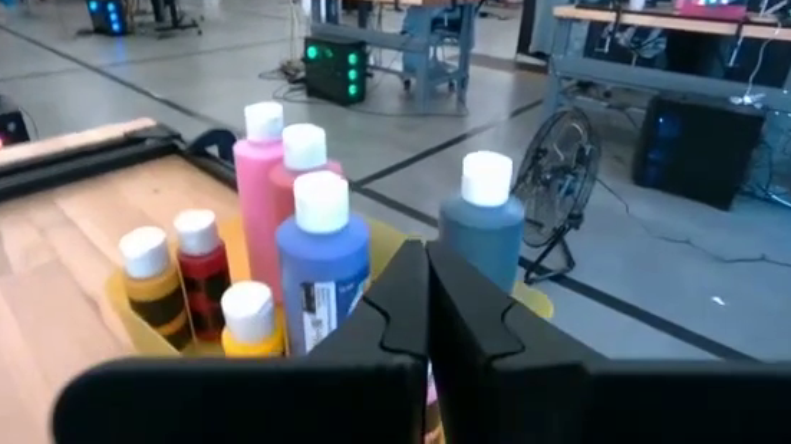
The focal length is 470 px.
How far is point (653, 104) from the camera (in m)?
2.385
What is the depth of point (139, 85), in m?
4.006
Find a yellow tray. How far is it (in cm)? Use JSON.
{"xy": [388, 237], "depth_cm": 38.2}
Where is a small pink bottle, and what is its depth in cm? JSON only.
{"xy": [260, 148], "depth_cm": 33.2}
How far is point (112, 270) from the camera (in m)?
0.430
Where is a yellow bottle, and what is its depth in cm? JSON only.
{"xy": [253, 331], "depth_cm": 24.6}
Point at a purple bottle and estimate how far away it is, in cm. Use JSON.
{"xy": [323, 234], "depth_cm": 23.3}
